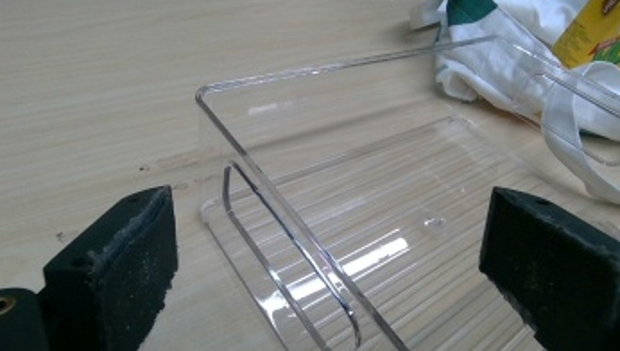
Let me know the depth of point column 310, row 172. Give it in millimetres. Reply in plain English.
Along the camera's viewing axis, point column 310, row 172 is 268 mm out.
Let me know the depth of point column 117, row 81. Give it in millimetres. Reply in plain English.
Along the camera's viewing axis, point column 117, row 81 is 301 mm out.
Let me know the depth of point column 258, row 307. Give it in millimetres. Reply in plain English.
Along the camera's viewing axis, point column 258, row 307 is 190 mm out.
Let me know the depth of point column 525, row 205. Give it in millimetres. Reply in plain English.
Along the camera's viewing axis, point column 525, row 205 is 87 mm out.
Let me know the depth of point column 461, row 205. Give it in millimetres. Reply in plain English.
Along the camera's viewing axis, point column 461, row 205 is 274 mm out.
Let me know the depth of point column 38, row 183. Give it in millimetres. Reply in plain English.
Along the camera's viewing axis, point column 38, row 183 is 216 mm out.
